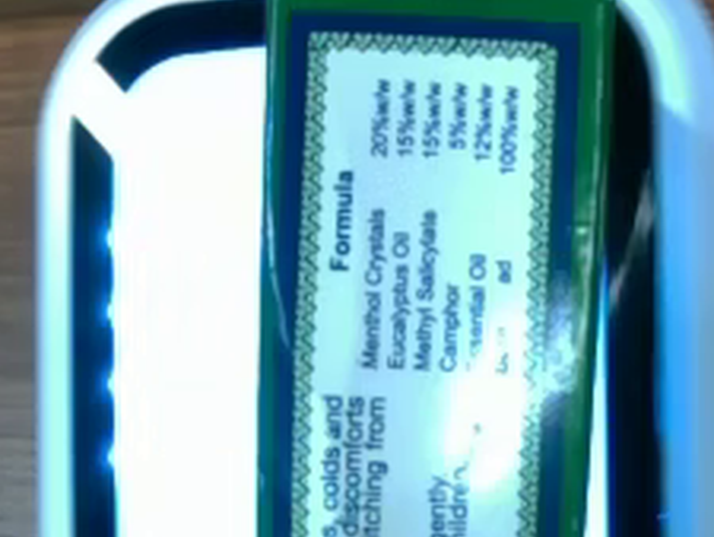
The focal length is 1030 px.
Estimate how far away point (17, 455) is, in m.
0.22
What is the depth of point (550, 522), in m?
0.07
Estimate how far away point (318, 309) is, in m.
0.07
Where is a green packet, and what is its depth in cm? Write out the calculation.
Position in the image: (436, 138)
Edge pixels: (261, 418), (587, 427)
Apparent span = √((587 - 261)² + (427 - 418)²) = 326 px
True span ≈ 2.4 cm
Depth = focal length · true span / apparent span = 1030 · 2.4 / 326 = 7.6 cm
